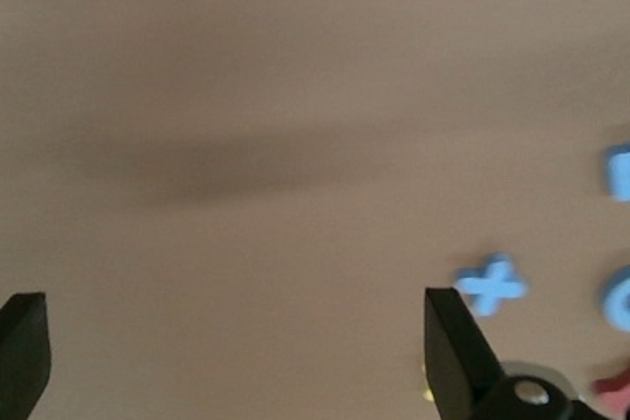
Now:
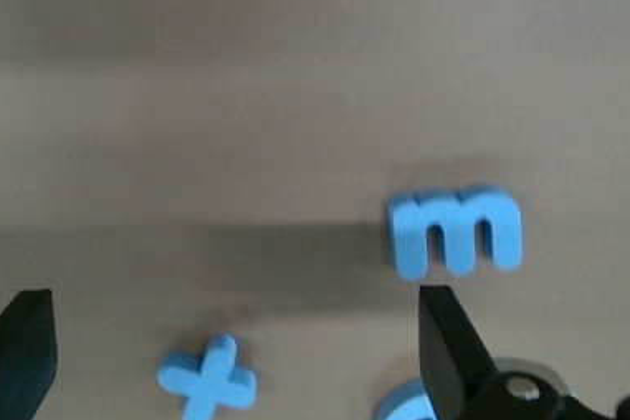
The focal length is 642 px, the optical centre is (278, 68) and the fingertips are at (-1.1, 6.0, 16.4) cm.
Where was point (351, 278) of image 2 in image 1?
[580, 205]
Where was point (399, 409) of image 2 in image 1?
[616, 287]
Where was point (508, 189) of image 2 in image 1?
out of view
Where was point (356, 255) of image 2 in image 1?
[583, 189]
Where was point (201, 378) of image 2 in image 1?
[486, 282]
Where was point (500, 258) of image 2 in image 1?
out of view
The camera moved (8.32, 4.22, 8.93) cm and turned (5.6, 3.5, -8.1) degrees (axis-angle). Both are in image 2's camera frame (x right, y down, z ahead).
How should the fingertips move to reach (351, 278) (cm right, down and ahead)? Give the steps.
Same point in image 1: (580, 205)
Lens distortion: small
Without the rotation = (580, 205) rotated by (-5.6, -3.5, 8.1) degrees = (515, 307)
Parallax in x = 515 - 351 = 164 px
Pixels from centre = 515 - 278 = 237 px
Depth = (focal length · move right - pixels from centre · move ahead) / parallax = (642 · 8.32 - 237 · 8.93) / 164 = (5341.44 - 2116.41) / 164 = 3225.03 / 164 = 19.7 cm
Right of the camera = (x - centre x) · depth / focal length = (351 - 278) · 19.7 / 642 = 2.2 cm
Down from the camera = (y - centre y) · depth / focal length = (278 - 68) · 19.7 / 642 = 6.4 cm
From the fingertips = (right, down, depth) - fingertips = (2.2, 6.4, 19.7) - (-1.1, 6.0, 16.4) = (3.3, 0.4, 3.3) cm
If I closed now, would that point be between the fingertips? no
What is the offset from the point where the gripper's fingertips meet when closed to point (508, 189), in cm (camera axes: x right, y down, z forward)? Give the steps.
Same point in image 1: out of view, so can't triangulate
Depth by eye ≈ 18.5 cm
Right of the camera = (x - centre x) · depth / focal length = (508 - 278) · 18.5 / 642 = 6.6 cm
Down from the camera = (y - centre y) · depth / focal length = (189 - 68) · 18.5 / 642 = 3.5 cm
From the fingertips = (right, down, depth) - fingertips = (6.6, 3.5, 18.5) - (-1.1, 6.0, 16.4) = (7.7, -2.5, 2.1) cm
If I closed now, would that point be between the fingertips? no
